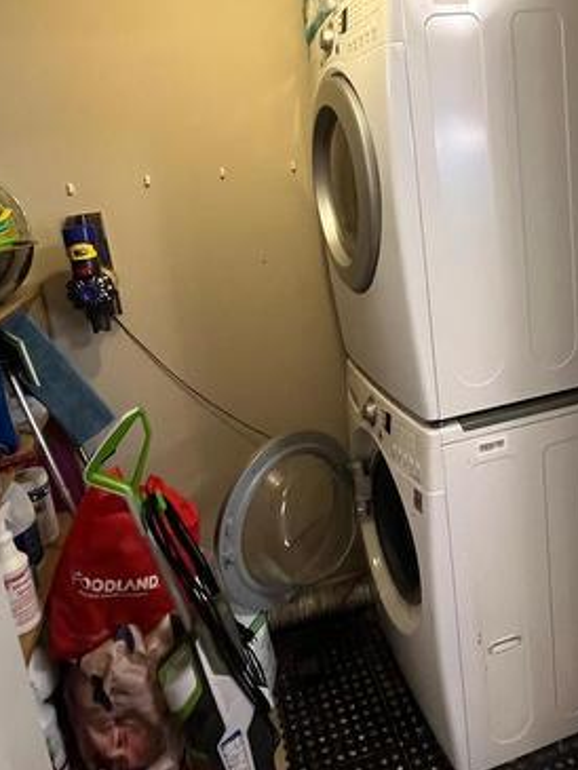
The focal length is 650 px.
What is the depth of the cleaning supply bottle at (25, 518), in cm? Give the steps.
Endpoints: (13, 480), (33, 568)
Physical span ≈ 18.4 cm
Apparent span = √((33 − 13)² + (568 − 480)²) = 90 px
Distance from the camera = focal length × physical span ÷ apparent span = 650 × 18.4 ÷ 90 = 132.9 cm
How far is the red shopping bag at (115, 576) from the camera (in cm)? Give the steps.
Endpoints: (89, 488), (89, 652)
Physical span ≈ 32.4 cm
Apparent span = 652 − 488 = 164 px
Distance from the camera = focal length × physical span ÷ apparent span = 650 × 32.4 ÷ 164 = 128.4 cm
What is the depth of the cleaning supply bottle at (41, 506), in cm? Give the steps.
Endpoints: (24, 468), (56, 543)
Physical span ≈ 18.3 cm
Apparent span = √((56 − 24)² + (543 − 468)²) = 82 px
Distance from the camera = focal length × physical span ÷ apparent span = 650 × 18.3 ÷ 82 = 145.1 cm
